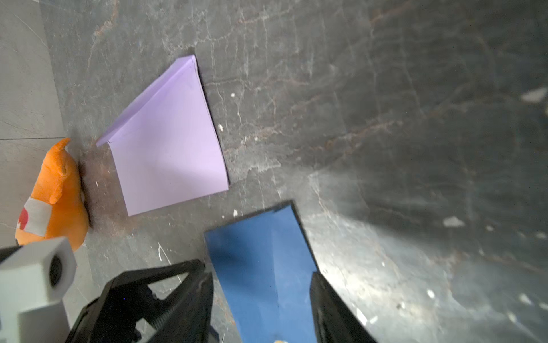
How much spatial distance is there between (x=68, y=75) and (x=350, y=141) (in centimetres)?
46.5

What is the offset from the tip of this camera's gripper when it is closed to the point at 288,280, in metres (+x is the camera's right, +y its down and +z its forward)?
(0.018, 0.027, 0.052)

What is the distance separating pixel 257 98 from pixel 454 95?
0.341ft

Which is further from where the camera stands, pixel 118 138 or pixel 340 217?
pixel 118 138

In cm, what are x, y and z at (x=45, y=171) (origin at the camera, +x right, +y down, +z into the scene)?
(-39.0, 0.0, 34.2)

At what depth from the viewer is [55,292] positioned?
119mm

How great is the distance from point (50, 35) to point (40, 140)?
20.5 cm

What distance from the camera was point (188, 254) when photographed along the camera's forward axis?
216 millimetres

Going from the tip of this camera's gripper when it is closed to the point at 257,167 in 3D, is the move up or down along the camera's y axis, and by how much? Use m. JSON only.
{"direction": "up", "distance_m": 0.054}

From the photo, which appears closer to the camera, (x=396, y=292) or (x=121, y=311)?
(x=396, y=292)

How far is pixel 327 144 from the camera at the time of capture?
0.377 ft

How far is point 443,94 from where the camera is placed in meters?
0.084

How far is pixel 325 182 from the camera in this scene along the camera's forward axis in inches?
4.69

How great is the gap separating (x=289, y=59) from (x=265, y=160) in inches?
2.48

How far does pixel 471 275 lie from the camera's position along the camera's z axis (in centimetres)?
8.9

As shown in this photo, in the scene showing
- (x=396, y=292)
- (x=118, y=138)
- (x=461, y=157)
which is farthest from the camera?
(x=118, y=138)

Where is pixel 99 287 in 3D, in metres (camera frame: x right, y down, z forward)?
(-0.385, 0.253, 0.449)

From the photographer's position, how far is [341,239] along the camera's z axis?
11.9 cm

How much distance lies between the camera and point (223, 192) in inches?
6.71

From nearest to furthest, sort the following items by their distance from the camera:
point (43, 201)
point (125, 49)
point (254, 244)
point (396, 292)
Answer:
1. point (396, 292)
2. point (254, 244)
3. point (125, 49)
4. point (43, 201)

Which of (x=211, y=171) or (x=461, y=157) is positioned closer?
(x=461, y=157)

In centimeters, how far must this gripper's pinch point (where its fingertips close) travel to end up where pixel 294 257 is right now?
5.1

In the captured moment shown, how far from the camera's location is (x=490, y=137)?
7.9cm

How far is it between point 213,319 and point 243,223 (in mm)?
127

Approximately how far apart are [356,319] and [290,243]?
0.243 feet

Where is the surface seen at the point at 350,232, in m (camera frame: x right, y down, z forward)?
(0.052, 0.034, 0.116)

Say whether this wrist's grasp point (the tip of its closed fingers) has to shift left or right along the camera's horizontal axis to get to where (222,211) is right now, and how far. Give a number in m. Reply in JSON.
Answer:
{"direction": "left", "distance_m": 0.038}
